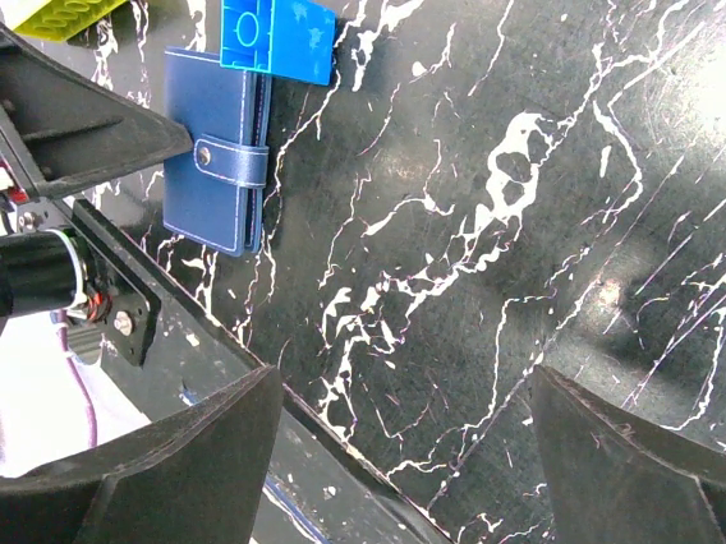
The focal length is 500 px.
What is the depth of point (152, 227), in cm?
35.1
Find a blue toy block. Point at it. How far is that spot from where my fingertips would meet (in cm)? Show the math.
Where the fingertips would meet: pixel (404, 378), depth ≈ 14.9 cm
Blue toy block: pixel (271, 37), depth ≈ 20.4 cm
Ahead = object depth - fingertip depth = 20.4 - 14.9 = 5.5 cm
Right of the fingertips ≈ -5.5 cm
Down from the fingertips ≈ -13.2 cm
Total distance = sqrt(ahead^2 + right^2 + down^2) = sqrt(5.5^2 + (-5.5)^2 + (-13.2)^2) = 15.3 cm
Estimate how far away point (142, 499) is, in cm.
7.3
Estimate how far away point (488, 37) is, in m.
0.20
